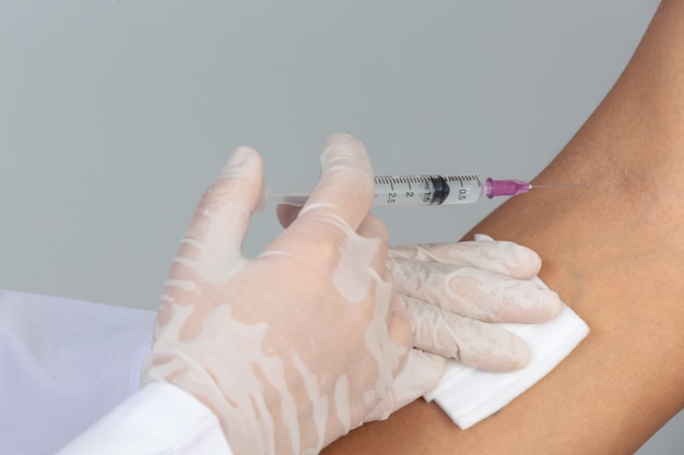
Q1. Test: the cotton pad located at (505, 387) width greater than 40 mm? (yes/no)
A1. yes

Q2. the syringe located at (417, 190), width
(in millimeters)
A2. approximately 10 mm

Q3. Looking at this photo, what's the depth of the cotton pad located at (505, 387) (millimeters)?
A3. approximately 455 mm

